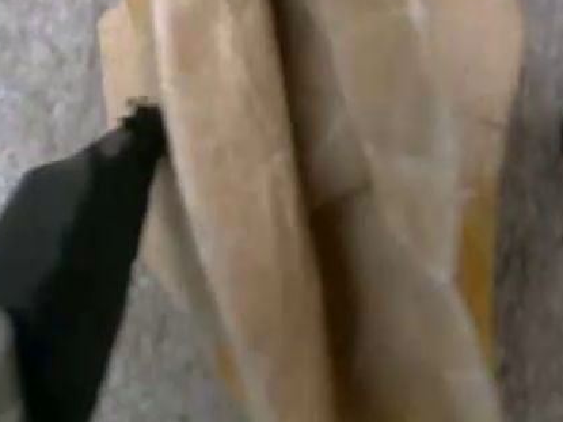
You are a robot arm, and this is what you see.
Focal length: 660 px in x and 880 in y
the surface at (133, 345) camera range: 13.8 centimeters.
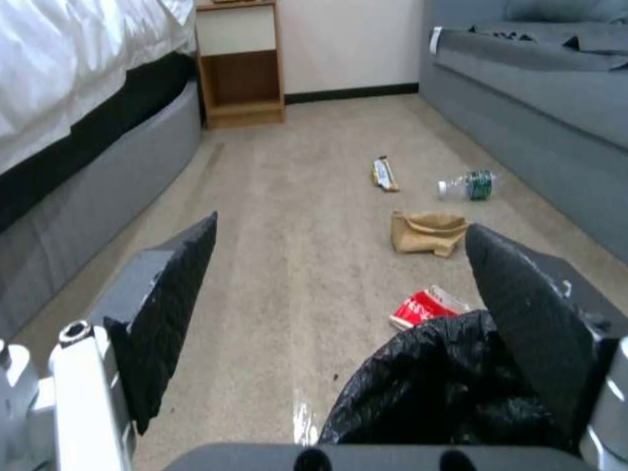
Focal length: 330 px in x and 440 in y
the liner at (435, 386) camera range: 23.0 centimeters.
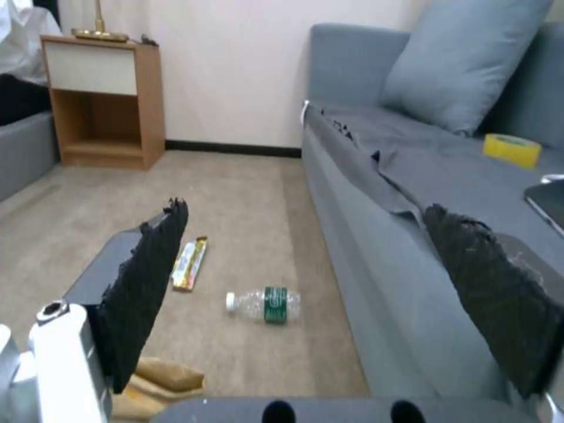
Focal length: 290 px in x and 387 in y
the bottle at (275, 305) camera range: 67.4 centimeters.
